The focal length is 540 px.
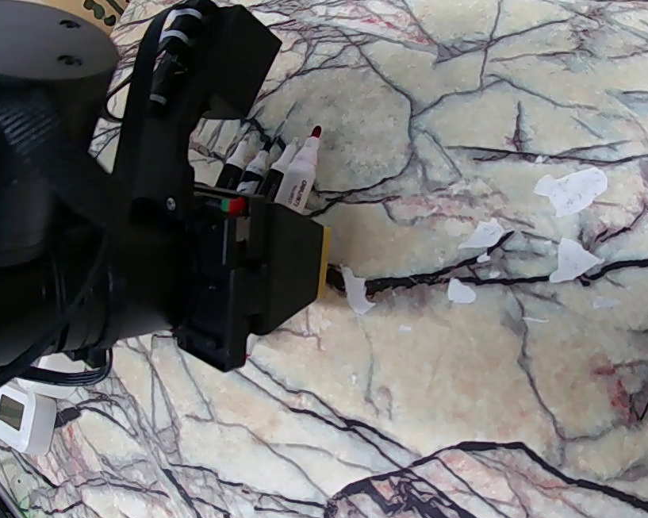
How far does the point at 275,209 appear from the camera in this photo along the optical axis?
217mm

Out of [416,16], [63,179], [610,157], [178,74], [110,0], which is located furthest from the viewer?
[110,0]

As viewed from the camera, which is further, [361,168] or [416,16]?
[416,16]

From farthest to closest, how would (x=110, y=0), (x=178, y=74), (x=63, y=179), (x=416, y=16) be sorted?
(x=110, y=0) → (x=416, y=16) → (x=178, y=74) → (x=63, y=179)

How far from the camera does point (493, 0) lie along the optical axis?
29.8 cm

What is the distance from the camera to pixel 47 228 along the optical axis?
136 mm

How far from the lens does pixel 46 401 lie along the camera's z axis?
0.384 m

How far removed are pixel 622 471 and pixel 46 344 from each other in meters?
0.221

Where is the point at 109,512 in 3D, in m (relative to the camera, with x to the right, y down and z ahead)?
(-0.149, 0.176, 0.318)

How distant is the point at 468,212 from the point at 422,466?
12.4cm

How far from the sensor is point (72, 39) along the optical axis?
119 millimetres

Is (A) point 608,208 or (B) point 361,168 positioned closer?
(A) point 608,208

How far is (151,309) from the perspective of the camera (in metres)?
0.191

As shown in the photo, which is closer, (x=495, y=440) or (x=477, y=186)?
(x=495, y=440)

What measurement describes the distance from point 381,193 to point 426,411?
120mm

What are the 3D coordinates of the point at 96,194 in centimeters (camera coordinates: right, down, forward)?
(-6.3, -1.8, 13.8)

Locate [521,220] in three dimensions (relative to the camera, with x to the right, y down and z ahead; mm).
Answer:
(93, -18, 241)

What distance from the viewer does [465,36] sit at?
30.0cm

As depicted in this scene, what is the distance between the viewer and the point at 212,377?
310mm

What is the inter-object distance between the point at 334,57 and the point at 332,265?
15.8 cm

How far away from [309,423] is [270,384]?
35mm

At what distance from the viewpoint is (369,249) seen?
0.283 meters

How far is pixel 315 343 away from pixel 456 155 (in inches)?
4.89
